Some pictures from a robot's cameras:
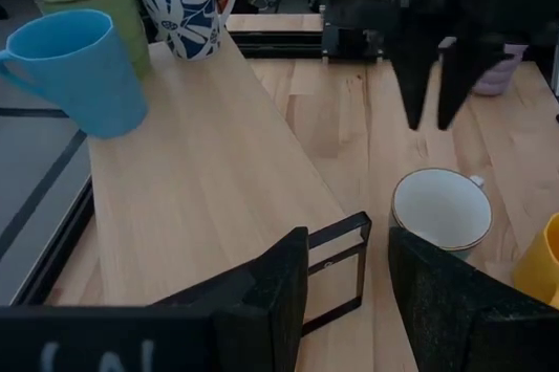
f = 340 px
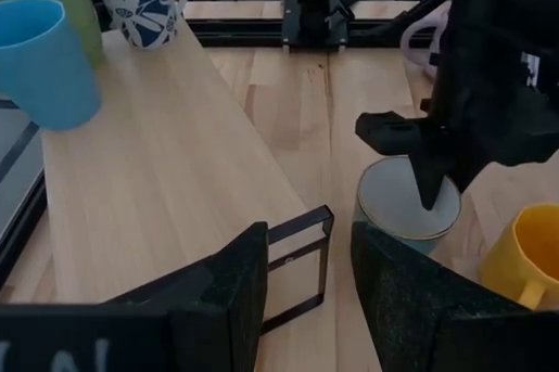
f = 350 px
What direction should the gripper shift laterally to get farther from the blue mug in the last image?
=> right
